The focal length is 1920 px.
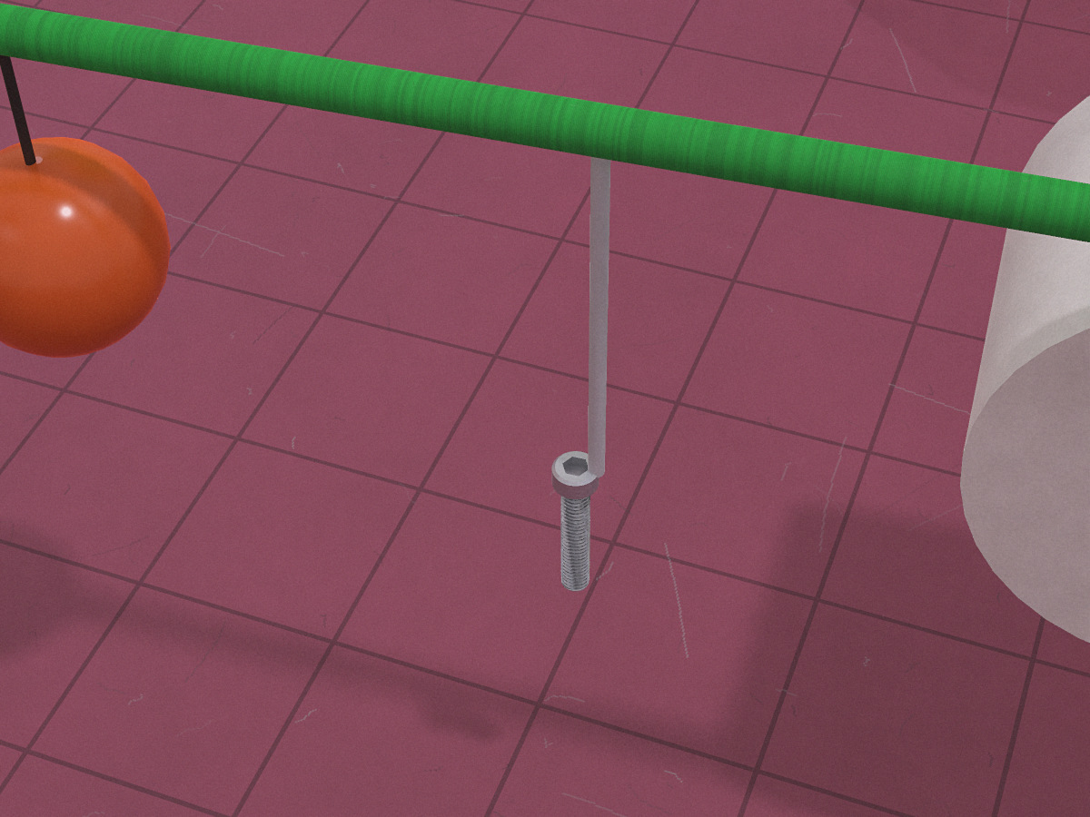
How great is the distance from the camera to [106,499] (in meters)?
0.51

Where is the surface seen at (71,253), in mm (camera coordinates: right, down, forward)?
(-87, -29, 354)

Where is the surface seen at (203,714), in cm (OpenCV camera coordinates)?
(-8.2, 7.4, 45.9)

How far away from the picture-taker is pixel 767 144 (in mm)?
305

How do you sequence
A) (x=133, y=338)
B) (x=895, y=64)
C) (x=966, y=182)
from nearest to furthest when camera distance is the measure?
(x=966, y=182) → (x=133, y=338) → (x=895, y=64)

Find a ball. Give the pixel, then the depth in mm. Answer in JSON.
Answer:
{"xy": [76, 248], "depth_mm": 354}

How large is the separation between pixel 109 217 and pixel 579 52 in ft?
1.04

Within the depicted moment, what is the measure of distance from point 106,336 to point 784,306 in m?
0.25

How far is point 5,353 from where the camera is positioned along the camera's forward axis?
0.55 m

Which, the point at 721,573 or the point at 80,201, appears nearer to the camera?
the point at 80,201

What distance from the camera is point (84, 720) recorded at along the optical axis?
18.06 inches

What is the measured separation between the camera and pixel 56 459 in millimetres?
519

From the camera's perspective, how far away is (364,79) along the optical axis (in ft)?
1.05

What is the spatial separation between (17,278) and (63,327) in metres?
0.01

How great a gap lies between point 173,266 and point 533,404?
0.405ft

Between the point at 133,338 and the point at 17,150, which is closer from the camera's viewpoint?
the point at 17,150

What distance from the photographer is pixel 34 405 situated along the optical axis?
0.53 m

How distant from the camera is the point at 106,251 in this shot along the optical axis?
0.36m
